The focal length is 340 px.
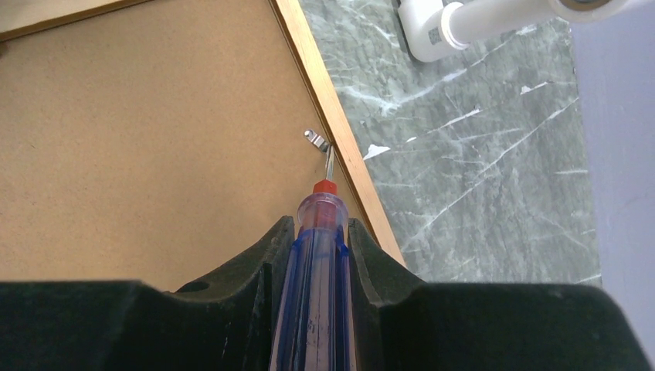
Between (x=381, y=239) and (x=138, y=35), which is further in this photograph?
(x=381, y=239)

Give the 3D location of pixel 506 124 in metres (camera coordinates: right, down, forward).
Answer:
(0.177, -0.061, 0.342)

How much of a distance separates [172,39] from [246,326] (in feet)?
0.625

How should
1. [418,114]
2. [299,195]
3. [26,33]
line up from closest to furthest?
[26,33] → [299,195] → [418,114]

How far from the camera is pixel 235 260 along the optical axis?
96mm

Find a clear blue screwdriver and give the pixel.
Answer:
[317,263]

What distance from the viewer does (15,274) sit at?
177 millimetres

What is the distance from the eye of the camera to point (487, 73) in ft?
1.064

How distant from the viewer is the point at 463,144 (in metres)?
0.319

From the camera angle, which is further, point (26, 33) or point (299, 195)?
point (299, 195)

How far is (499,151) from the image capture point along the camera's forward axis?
341mm

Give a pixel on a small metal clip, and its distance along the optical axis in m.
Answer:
[315,138], 0.241 m

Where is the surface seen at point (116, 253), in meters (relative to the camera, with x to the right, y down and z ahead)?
(-0.128, 0.041, 0.195)

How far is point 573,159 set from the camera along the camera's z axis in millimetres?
397

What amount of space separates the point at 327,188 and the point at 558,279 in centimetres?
38.4

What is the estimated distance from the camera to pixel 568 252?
41.1cm

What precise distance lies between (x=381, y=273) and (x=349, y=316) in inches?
1.08

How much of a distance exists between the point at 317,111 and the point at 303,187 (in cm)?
5.5

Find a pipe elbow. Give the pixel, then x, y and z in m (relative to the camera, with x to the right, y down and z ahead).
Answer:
[432,31], at (0.072, -0.111, 0.243)

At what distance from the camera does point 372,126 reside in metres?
0.275
